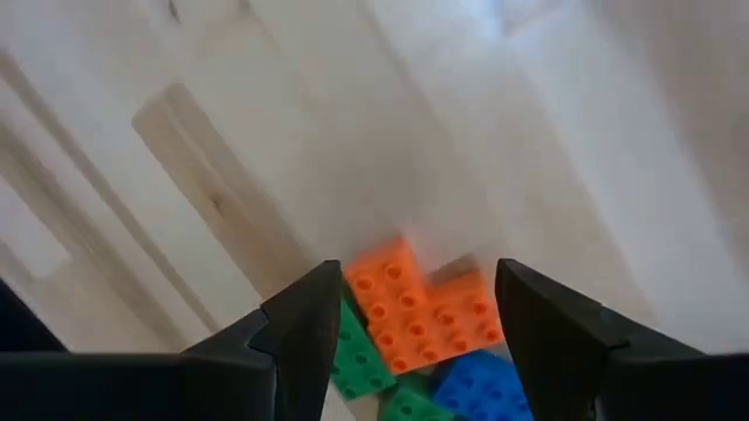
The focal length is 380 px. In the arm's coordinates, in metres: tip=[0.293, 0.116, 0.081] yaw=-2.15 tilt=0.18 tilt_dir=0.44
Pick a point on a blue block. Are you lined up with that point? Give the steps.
Blue block: at (480, 393)
Where the gripper would land: (425, 207)
Gap right in the image ≈ 0.032 m
Gap up in the image ≈ -0.095 m
Image right, in the arm's axes = (cos(yaw), sin(yaw)) = (cos(-2.15), sin(-2.15)) = (-0.547, -0.837)
Image up, in the arm's axes = (-sin(yaw), cos(yaw)) = (0.837, -0.547)
Move = gap right × image right + gap up × image up = 0.032 × (-0.547, -0.837) + (-0.095) × (0.837, -0.547) = (-0.097, 0.025) m
New position = tip + move = (0.293, 0.116) + (-0.097, 0.025) = (0.196, 0.141) m
Length of the move = √((-0.097)² + 0.025²) = 0.100 m
Lined up (within 0.02 m)? 0.100 ≥ 0.02, so no
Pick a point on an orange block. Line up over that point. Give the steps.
Orange block: at (433, 322)
Where the gripper would land: (425, 207)
Gap right in the image ≈ 0.007 m
Gap up in the image ≈ -0.054 m
Image right, in the arm's axes = (cos(yaw), sin(yaw)) = (cos(-2.15), sin(-2.15)) = (-0.547, -0.837)
Image up, in the arm's axes = (-sin(yaw), cos(yaw)) = (0.837, -0.547)
Move = gap right × image right + gap up × image up = 0.007 × (-0.547, -0.837) + (-0.054) × (0.837, -0.547) = (-0.049, 0.024) m
New position = tip + move = (0.293, 0.116) + (-0.049, 0.024) = (0.244, 0.140) m
Length of the move = √((-0.049)² + 0.024²) = 0.055 m
Lined up to begin with (within 0.02 m)? 0.055 ≥ 0.02, so no
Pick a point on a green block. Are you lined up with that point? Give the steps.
Green block: at (363, 375)
Where the gripper would land: (425, 207)
Gap right in the image ≈ -0.030 m
Gap up in the image ≈ -0.090 m
Image right, in the arm's axes = (cos(yaw), sin(yaw)) = (cos(-2.15), sin(-2.15)) = (-0.547, -0.837)
Image up, in the arm's axes = (-sin(yaw), cos(yaw)) = (0.837, -0.547)
Move = gap right × image right + gap up × image up = -0.030 × (-0.547, -0.837) + (-0.090) × (0.837, -0.547) = (-0.059, 0.074) m
New position = tip + move = (0.293, 0.116) + (-0.059, 0.074) = (0.234, 0.190) m
Length of the move = √((-0.059)² + 0.074²) = 0.095 m
Lined up (within 0.02 m)? 0.095 ≥ 0.02, so no
